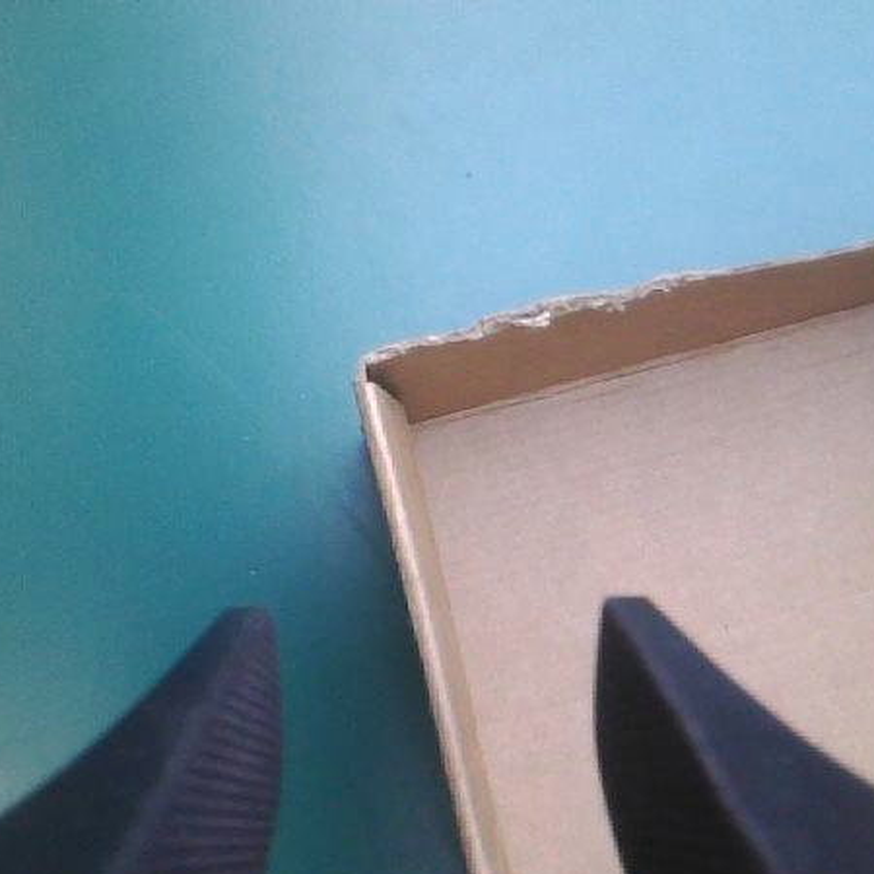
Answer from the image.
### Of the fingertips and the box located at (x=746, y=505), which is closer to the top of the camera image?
the box located at (x=746, y=505)

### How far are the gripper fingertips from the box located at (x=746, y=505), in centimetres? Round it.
22 cm

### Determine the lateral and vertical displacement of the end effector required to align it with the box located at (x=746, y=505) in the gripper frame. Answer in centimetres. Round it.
10 cm right, 7 cm down

